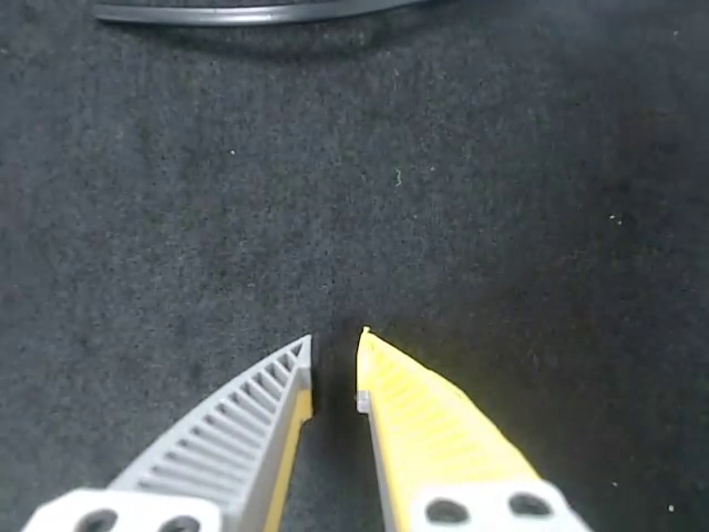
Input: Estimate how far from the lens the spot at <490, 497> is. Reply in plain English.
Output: 7.2 cm.
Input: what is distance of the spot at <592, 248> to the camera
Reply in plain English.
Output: It's about 13.7 cm away.
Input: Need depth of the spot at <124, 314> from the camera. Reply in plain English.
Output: Close to 13.7 cm.
